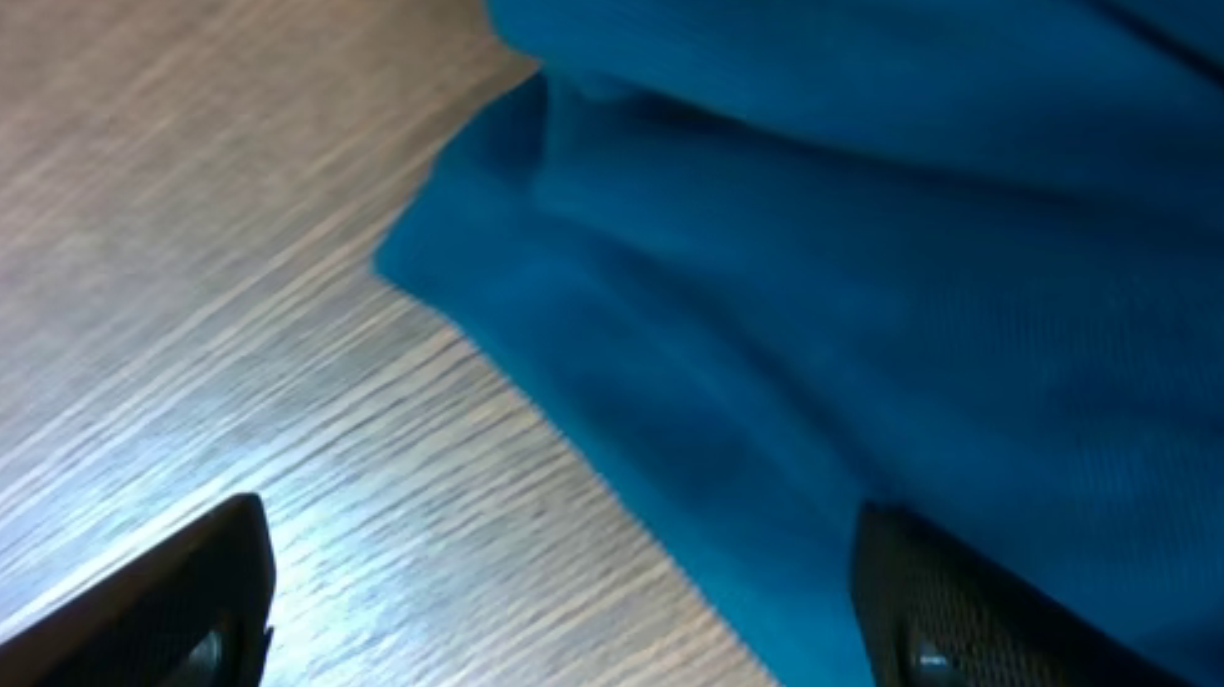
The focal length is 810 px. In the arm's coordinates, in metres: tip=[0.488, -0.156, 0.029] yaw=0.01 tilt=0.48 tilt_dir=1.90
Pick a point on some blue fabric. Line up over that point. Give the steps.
Blue fabric: pixel (899, 230)
Spot straight below the gripper: (616, 460)
Offset right in the picture ≈ 0.044 m
Offset up in the picture ≈ 0.038 m
Picture right, in the arm's axes = (cos(yaw), sin(yaw)) = (cos(0.01), sin(0.01)) = (1.000, 0.010)
Picture up, in the arm's axes = (-sin(yaw), cos(yaw)) = (-0.010, 1.000)
Move = offset right · picture right + offset up · picture up = 0.044 · (1.000, 0.010) + 0.038 · (-0.010, 1.000) = (0.044, 0.038) m
Target = tip + move = (0.488, -0.156) + (0.044, 0.038) = (0.532, -0.118) m
Distance to move = √(0.044² + 0.038²) = 0.058 m
Lined up already (within 0.02 m)? 0.058 ≥ 0.02, so no
